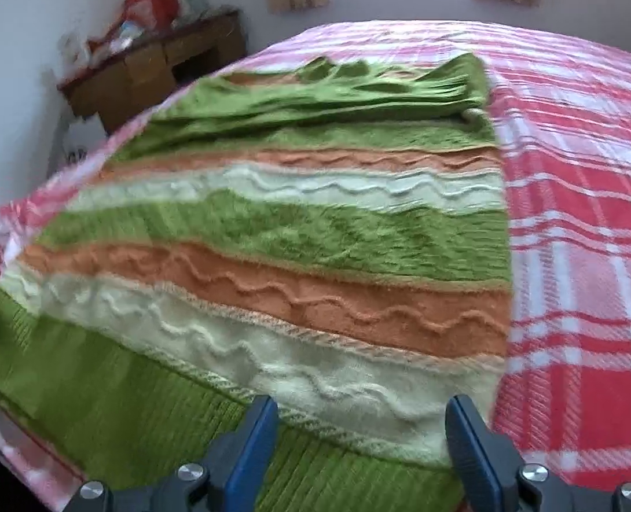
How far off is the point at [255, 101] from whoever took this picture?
The camera is 15.0 in from the point at [255, 101].
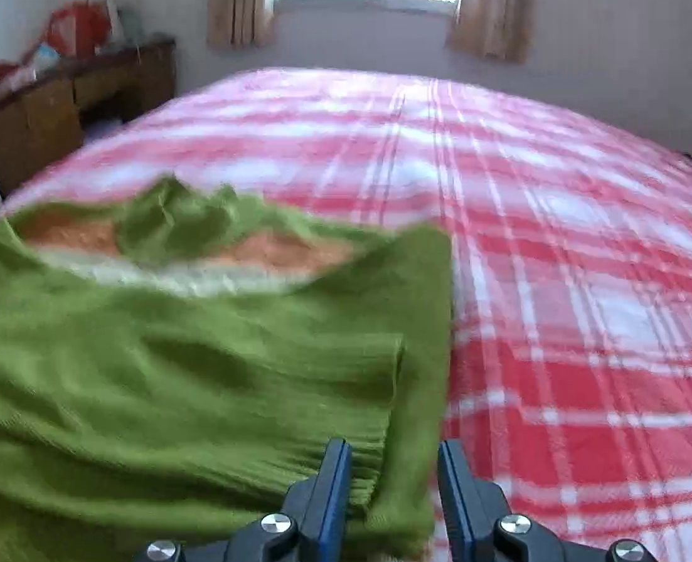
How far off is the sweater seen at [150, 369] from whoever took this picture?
The camera is 6.1 in from the sweater seen at [150, 369].
